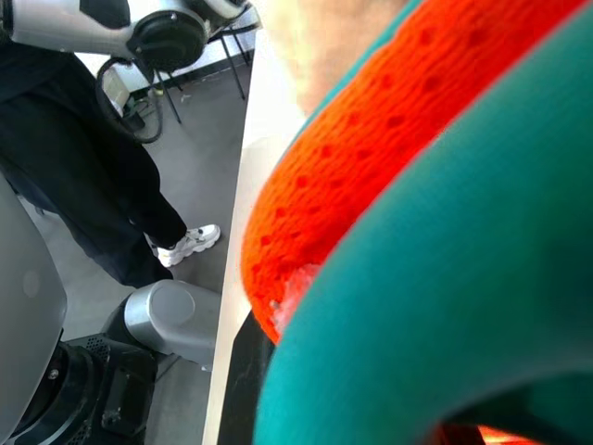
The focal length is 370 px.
**Question:** Compared to the surface at column 290, row 263, how much farther from the lens is the surface at column 93, row 192?
A. 525 mm B. 832 mm
**Answer:** B. 832 mm

**Question:** What distance is the surface at column 143, row 424 from the camera at?
A. 588 mm B. 334 mm C. 190 mm
**Answer:** B. 334 mm

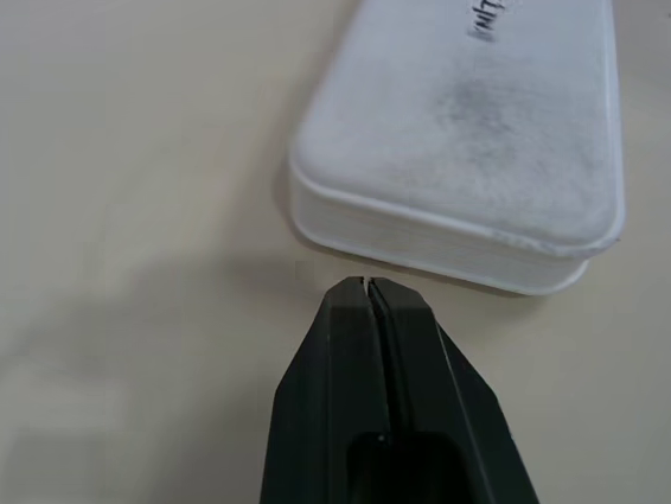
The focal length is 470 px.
**Question:** Compared to the surface at column 417, row 173, how much farther from the lens is the surface at column 358, row 254?
A. 42 mm B. 11 mm C. 22 mm D. 81 mm
**Answer:** C. 22 mm

**Question:** What distance is the surface at column 549, row 208 from the camera at?
A. 184 mm B. 106 mm
**Answer:** B. 106 mm

